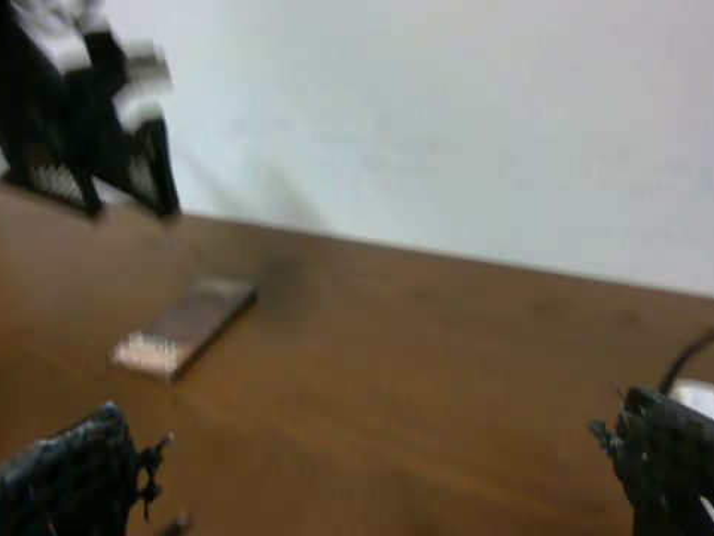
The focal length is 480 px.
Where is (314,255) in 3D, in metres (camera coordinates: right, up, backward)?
(-0.056, 0.017, -0.647)

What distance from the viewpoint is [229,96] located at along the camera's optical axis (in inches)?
25.51

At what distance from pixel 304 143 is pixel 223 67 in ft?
0.471

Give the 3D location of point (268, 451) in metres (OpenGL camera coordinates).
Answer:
(-0.068, -0.141, -0.371)

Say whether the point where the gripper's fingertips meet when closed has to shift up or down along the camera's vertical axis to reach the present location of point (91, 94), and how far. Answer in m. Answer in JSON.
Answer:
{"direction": "up", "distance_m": 0.151}

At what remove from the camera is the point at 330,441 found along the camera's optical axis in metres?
0.380

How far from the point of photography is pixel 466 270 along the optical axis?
60.8 centimetres

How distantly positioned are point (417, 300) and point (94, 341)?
344 mm

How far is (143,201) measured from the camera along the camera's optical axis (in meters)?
0.330

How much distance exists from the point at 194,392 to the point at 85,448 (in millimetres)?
371

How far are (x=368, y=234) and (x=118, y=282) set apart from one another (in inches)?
12.81

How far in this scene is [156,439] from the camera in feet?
1.260

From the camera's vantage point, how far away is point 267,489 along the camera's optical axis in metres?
0.344

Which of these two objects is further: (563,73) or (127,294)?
(127,294)

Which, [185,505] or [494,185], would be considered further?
[494,185]

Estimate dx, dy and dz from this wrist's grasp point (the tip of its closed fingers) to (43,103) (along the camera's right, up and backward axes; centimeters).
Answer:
(-19.3, 13.5, -20.0)

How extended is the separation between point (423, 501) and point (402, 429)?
65 mm

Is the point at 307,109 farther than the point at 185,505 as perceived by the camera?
Yes

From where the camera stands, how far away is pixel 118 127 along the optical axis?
31.5cm

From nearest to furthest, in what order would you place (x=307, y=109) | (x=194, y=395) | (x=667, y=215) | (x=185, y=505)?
1. (x=185, y=505)
2. (x=194, y=395)
3. (x=667, y=215)
4. (x=307, y=109)

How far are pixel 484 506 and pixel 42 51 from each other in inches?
16.10

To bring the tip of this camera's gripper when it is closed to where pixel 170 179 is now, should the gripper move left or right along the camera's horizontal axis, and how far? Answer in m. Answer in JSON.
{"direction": "left", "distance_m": 0.136}

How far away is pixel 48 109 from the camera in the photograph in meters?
0.298

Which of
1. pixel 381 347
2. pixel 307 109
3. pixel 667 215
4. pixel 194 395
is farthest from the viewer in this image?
pixel 307 109

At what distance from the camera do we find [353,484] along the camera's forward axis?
34.5 centimetres

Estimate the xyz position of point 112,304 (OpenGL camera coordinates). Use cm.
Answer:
(-28.0, -4.2, -55.5)

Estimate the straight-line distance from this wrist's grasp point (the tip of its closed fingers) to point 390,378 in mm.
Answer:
352
